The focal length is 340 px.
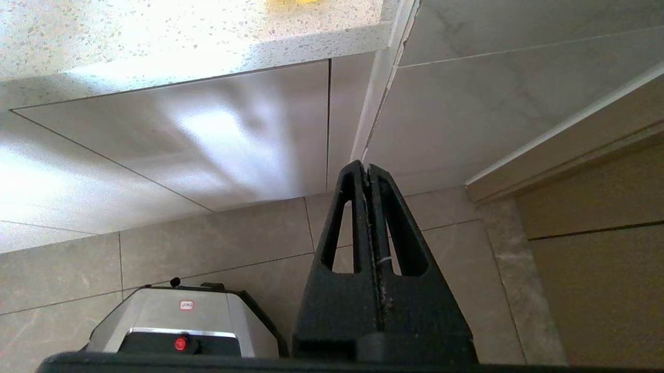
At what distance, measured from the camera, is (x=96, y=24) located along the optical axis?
0.28 meters

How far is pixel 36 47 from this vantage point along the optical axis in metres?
0.27

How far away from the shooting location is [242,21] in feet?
0.89

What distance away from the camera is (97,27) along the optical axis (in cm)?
27.7

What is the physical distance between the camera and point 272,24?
0.881 ft

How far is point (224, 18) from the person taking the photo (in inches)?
10.65

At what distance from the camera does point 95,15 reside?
0.28 metres

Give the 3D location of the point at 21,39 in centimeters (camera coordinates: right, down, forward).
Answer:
(-25.3, -12.0, 26.8)

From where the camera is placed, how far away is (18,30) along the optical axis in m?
0.27

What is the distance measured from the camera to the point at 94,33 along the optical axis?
27.8 centimetres
